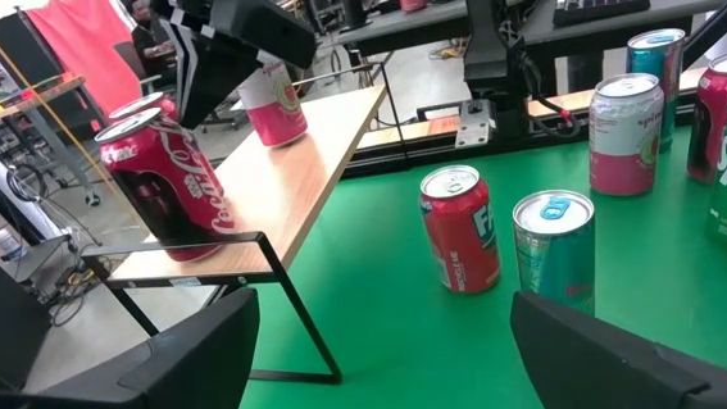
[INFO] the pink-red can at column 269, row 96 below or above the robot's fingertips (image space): above
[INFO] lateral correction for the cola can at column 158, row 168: left 15.2 cm
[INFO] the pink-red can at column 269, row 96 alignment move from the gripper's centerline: left 10.5 cm, up 4.1 cm
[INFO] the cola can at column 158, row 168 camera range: 30.7 cm
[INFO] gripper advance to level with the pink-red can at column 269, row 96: 41.9 cm
